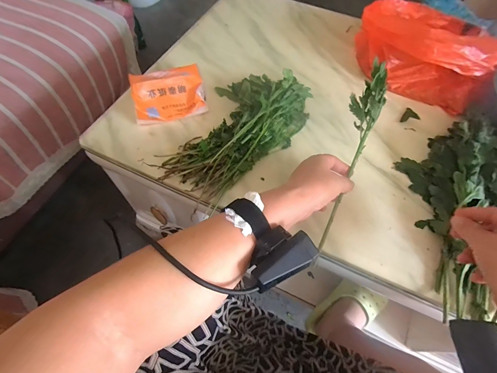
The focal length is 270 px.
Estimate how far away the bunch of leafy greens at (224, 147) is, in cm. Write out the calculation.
Edge pixels: (289, 69), (197, 191)
True span ~ 26.0 cm
Span in pixels = sqrt((289 - 197)**2 + (191 - 69)**2) = 153 px
Distance = focal length * true span / span in pixels = 270 * 26.0 / 153 = 45.9 cm
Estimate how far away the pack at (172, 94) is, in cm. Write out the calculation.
Edge pixels: (133, 100), (202, 89)
True span ~ 12.7 cm
Span in pixels = sqrt((202 - 133)**2 + (100 - 89)**2) = 70 px
Distance = focal length * true span / span in pixels = 270 * 12.7 / 70 = 49.0 cm
